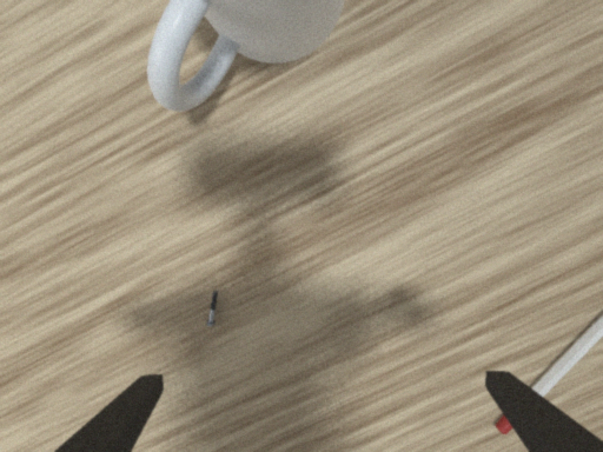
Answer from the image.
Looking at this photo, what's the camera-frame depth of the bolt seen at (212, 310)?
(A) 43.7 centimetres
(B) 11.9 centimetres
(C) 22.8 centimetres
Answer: C
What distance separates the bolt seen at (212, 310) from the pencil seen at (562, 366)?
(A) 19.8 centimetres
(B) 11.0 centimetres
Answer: A
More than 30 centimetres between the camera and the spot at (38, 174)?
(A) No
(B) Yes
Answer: A
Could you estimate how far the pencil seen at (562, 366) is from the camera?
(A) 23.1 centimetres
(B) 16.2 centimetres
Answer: A
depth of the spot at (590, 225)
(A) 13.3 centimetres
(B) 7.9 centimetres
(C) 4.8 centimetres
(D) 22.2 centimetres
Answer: D
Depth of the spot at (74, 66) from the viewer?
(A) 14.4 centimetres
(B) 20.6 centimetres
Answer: B
